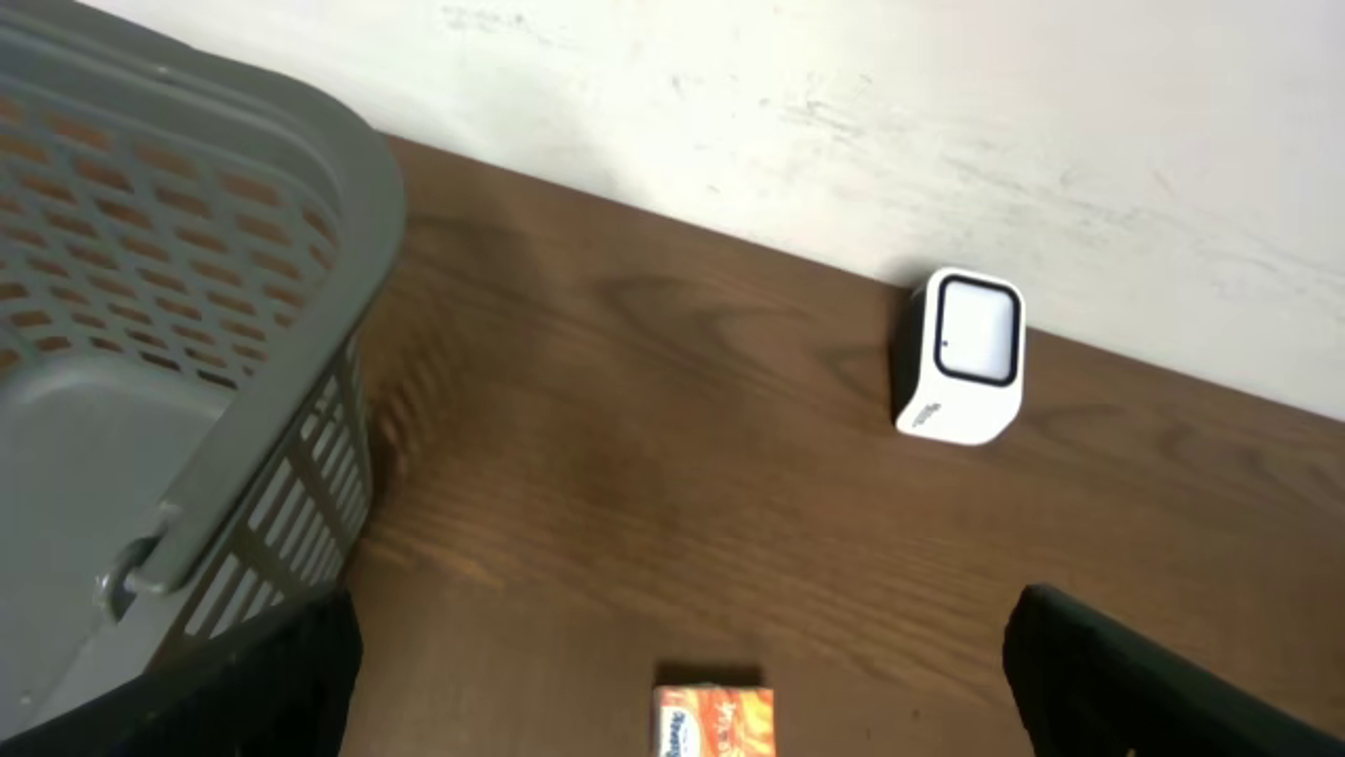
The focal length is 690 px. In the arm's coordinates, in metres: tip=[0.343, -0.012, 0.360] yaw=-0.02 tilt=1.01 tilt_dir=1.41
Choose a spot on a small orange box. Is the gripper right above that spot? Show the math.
Small orange box: pixel (715, 722)
Going straight down, the gripper lands at: (530, 744)
Gap right in the image ~ 0.105 m
Gap up in the image ~ 0.012 m
Image right, in the arm's axes = (cos(yaw), sin(yaw)) = (cos(-0.02), sin(-0.02)) = (1.000, -0.020)
Image up, in the arm's axes = (-sin(yaw), cos(yaw)) = (0.020, 1.000)
Move = gap right * image right + gap up * image up = 0.105 * (1.000, -0.020) + 0.012 * (0.020, 1.000) = (0.105, 0.010) m
Target = tip + move = (0.343, -0.012) + (0.105, 0.010) = (0.448, -0.002) m
Distance to move = sqrt(0.105**2 + 0.010**2) = 0.105 m
Lined up (within 0.02 m)? 0.105 >= 0.02, so no
